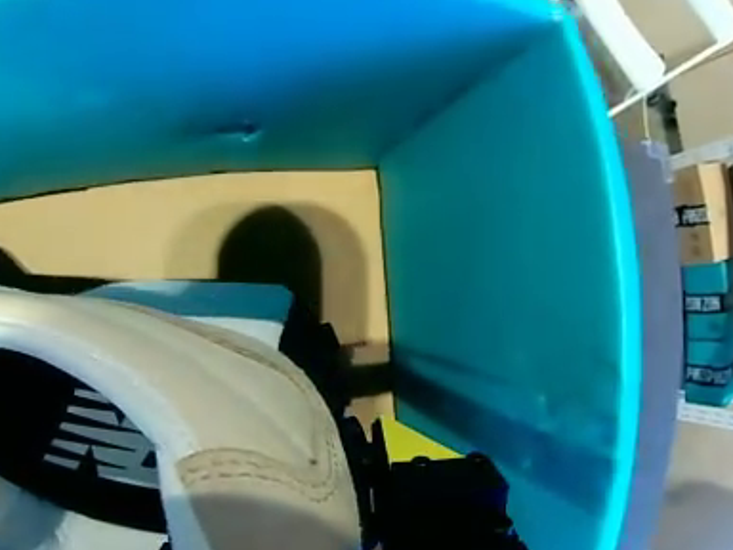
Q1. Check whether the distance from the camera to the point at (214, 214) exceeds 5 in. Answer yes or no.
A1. Yes

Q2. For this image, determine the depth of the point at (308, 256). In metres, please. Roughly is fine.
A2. Its depth is about 0.19 m.

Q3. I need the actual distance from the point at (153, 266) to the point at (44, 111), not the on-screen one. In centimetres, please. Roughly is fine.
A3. Roughly 9 cm.

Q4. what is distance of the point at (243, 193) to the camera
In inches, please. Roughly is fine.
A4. 7 in, roughly.

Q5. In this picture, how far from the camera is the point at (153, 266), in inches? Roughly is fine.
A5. Close to 7 in.

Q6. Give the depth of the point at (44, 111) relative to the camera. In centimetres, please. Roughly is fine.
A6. 8 cm from the camera.

